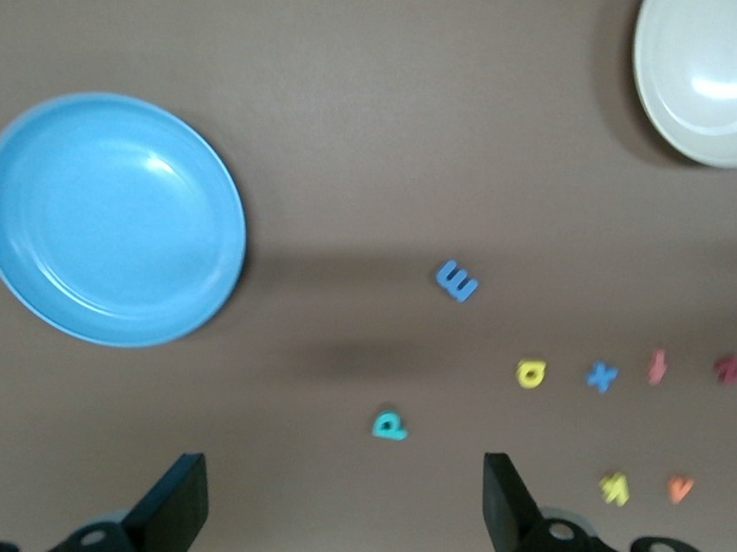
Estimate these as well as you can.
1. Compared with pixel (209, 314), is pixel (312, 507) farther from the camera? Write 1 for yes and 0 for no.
1
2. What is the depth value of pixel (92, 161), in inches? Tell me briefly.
Somewhere near 14.7 in.
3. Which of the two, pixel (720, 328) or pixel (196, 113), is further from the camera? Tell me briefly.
Pixel (720, 328) is deeper.
